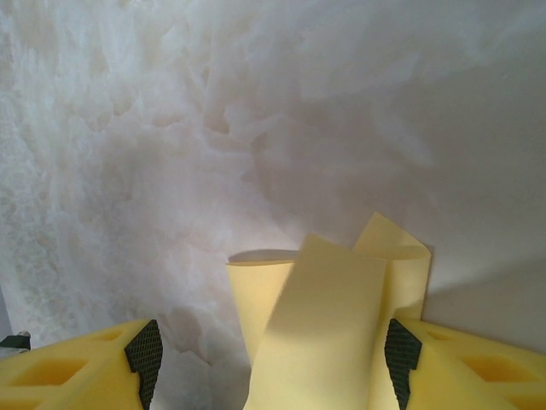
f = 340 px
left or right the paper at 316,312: right
